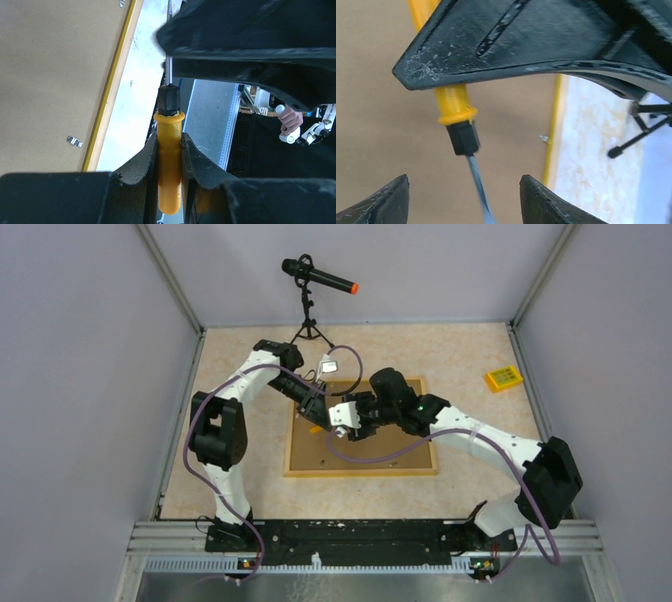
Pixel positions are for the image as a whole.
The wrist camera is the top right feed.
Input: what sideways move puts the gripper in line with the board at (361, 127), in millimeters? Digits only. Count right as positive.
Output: -99
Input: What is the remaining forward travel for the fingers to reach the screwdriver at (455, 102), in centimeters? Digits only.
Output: 1.6
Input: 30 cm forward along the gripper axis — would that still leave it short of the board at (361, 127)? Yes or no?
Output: No.
